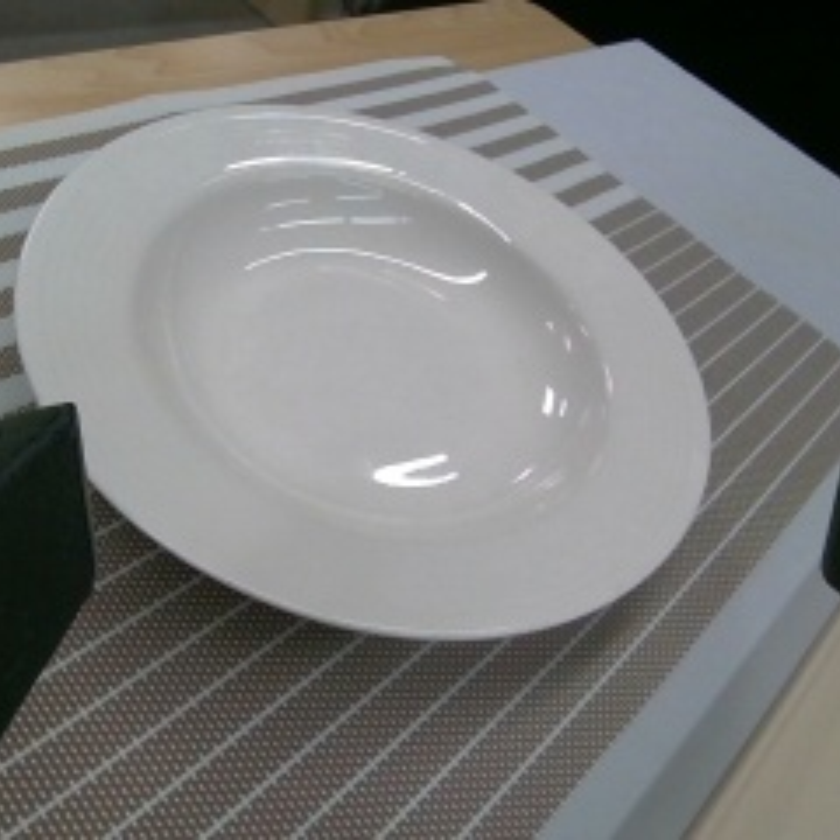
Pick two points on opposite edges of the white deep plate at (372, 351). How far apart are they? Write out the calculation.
Actual size ≈ 20.1 cm
Edges: (30, 238), (693, 511)
Apparent size = √((693 − 30)² + (511 − 238)²) = 717 px
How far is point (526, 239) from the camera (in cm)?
29.0
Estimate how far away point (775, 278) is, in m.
0.382
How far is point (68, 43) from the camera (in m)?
1.616
